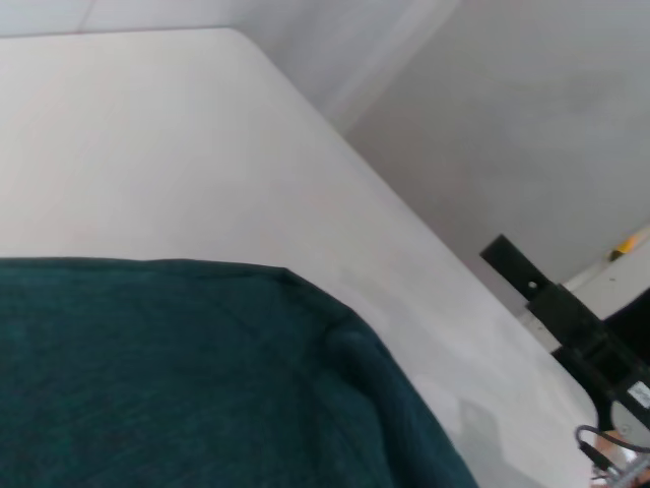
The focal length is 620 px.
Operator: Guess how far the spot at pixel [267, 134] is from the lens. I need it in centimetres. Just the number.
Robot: 59.5
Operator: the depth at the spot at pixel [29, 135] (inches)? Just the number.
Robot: 15.8
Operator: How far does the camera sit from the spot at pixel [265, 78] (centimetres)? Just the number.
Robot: 65.9
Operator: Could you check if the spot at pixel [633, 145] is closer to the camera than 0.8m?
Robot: No
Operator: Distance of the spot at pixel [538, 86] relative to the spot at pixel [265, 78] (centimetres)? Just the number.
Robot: 95.2
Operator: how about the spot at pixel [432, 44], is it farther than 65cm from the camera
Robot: Yes
